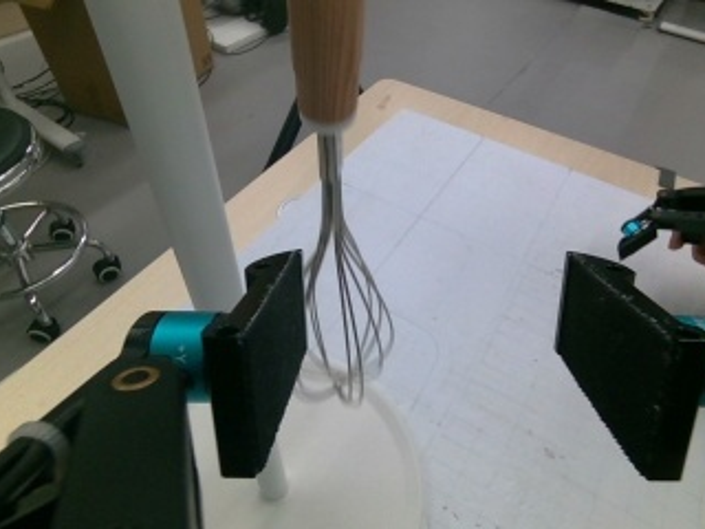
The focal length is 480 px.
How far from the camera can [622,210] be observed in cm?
56.1

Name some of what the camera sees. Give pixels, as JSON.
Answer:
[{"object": "whisk", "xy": [346, 320]}]

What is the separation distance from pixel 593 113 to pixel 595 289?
7.046ft

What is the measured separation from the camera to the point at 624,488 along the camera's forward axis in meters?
0.347

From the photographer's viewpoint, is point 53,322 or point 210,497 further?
point 53,322

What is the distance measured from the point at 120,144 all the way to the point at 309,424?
5.422 ft

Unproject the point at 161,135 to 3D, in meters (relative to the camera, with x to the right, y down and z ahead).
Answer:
(-0.049, -0.034, 0.128)

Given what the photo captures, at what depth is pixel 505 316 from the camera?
1.492 ft

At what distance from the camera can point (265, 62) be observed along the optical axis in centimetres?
214.2

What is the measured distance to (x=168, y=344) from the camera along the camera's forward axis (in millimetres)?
79

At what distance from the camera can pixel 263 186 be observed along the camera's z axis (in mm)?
596

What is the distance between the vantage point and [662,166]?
1679 millimetres

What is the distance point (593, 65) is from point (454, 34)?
0.692 meters

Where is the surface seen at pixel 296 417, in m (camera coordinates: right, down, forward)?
(-0.043, 0.118, 0.372)

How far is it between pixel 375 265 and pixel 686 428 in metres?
0.427

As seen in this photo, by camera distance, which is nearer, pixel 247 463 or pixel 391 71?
pixel 247 463

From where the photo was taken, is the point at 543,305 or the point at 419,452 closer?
the point at 419,452

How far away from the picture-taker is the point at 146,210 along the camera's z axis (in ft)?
4.930
